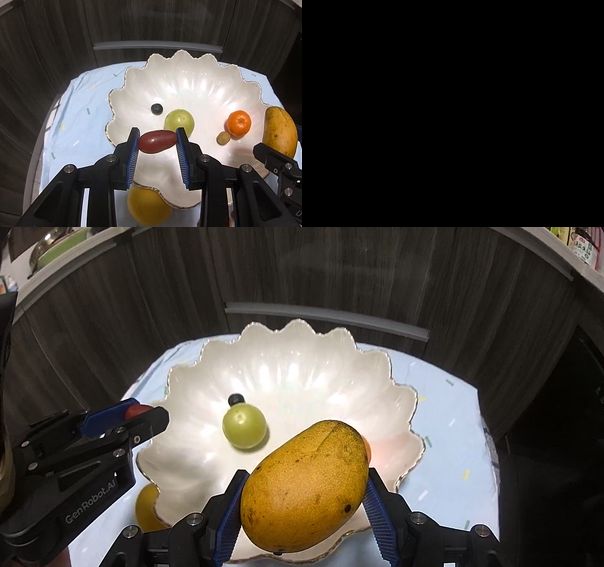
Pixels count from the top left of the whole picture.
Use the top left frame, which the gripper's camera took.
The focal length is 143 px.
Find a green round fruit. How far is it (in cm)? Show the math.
Location: (179, 122)
Edges: (165, 116), (194, 125)
Size in pixels = √((194 − 165)² + (125 − 116)²) = 30 px
True size ≈ 4.6 cm
Depth = focal length × true size ÷ size in pixels = 143 × 4.6 ÷ 30 = 21.9 cm
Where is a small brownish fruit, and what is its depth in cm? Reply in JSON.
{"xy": [223, 138], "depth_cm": 21.1}
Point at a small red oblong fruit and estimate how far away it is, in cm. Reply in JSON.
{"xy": [157, 142], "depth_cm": 10.7}
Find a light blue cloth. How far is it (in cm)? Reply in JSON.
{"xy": [78, 123], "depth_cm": 24.1}
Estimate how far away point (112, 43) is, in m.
0.560
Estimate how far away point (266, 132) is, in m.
0.111
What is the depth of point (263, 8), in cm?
39.2
